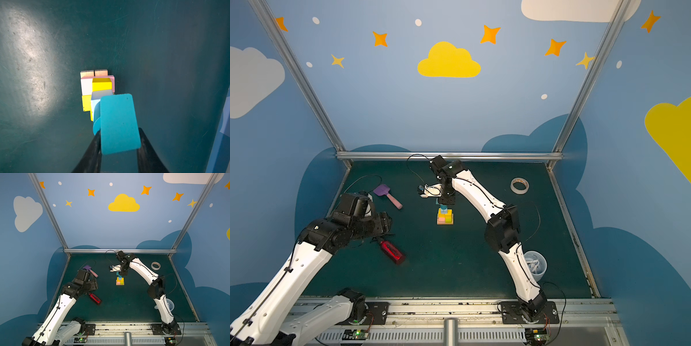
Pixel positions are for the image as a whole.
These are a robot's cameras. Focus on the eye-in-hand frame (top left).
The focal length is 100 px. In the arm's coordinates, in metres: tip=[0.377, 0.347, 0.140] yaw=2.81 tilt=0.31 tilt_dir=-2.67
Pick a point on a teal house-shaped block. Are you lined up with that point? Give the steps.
Teal house-shaped block: at (118, 122)
Spot straight below the gripper: (103, 89)
Error right in the image ≈ -0.001 m
Error up in the image ≈ 0.022 m (measured parallel to the ground, though from here the point appears below the landing spot)
Image right, in the arm's axes = (cos(yaw), sin(yaw)) = (cos(2.81), sin(2.81)) = (-0.946, 0.326)
Image up, in the arm's axes = (-sin(yaw), cos(yaw)) = (-0.326, -0.946)
Move = error right * image right + error up * image up = -0.001 * (-0.946, 0.326) + 0.022 * (-0.326, -0.946) = (-0.006, -0.021) m
Goal = tip + move = (0.377, 0.347) + (-0.006, -0.021) = (0.371, 0.326) m
Length of the move = sqrt((-0.006)^2 + (-0.021)^2) = 0.022 m
Lined up (within 0.02 m)? 0.022 >= 0.02, so no
